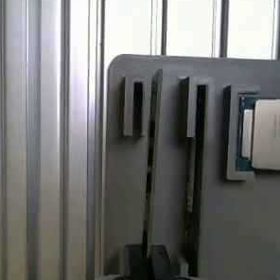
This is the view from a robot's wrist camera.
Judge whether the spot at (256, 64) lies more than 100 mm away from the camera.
yes
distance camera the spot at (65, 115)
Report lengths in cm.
Close to 23.9 cm.
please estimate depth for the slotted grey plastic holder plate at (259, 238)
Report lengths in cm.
It's roughly 24.4 cm from the lens.
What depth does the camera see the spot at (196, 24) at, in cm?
Looks like 24.5 cm.
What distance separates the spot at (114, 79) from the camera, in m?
Around 0.233 m.
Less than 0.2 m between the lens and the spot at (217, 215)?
no
